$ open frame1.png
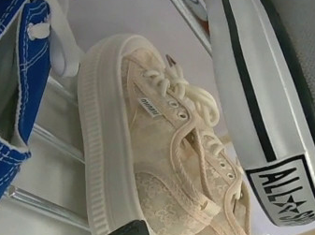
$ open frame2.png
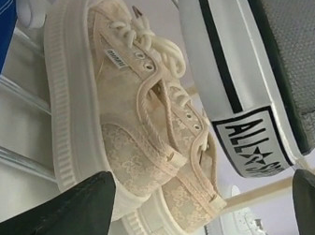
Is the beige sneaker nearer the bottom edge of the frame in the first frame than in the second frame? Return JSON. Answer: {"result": "yes"}
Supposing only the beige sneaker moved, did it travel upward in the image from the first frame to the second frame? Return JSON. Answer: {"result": "yes"}
